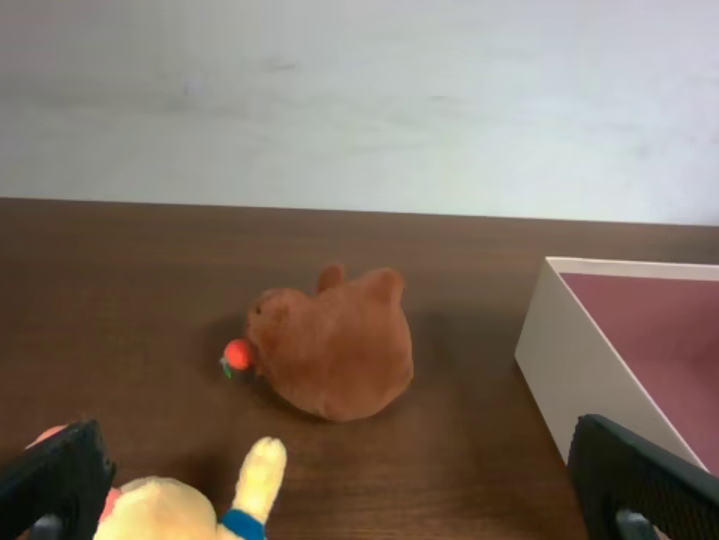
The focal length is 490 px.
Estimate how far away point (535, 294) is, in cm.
35.7
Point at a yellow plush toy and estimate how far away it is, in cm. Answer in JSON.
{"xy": [158, 510], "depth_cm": 19.7}
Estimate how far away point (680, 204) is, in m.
0.648
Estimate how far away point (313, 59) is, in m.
0.539
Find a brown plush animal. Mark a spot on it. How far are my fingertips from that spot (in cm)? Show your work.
Where the fingertips would meet: at (339, 443), depth ~ 9.5 cm
Brown plush animal: at (328, 338), depth ~ 29.8 cm
Forward = object depth - fingertip depth = 29.8 - 9.5 = 20.3 cm
Right of the fingertips ~ -0.9 cm
Down from the fingertips ~ 0.7 cm
Straight-line distance = sqrt(forward**2 + right**2 + down**2) = sqrt(20.3**2 + (-0.9)**2 + 0.7**2) = 20.3 cm
